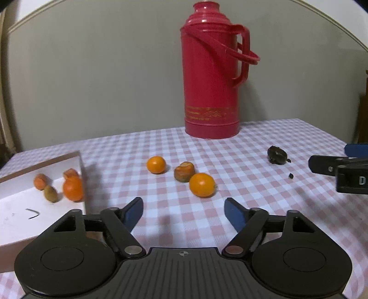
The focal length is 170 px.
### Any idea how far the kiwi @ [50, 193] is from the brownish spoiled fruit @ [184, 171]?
23 centimeters

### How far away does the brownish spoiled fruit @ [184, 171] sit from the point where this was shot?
27 centimeters

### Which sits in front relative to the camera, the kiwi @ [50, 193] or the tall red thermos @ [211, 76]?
the kiwi

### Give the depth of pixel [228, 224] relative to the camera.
19 centimeters

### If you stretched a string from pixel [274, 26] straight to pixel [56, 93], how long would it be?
81 centimeters

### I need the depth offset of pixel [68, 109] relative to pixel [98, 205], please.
25 centimeters

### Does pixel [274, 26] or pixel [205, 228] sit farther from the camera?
pixel [274, 26]

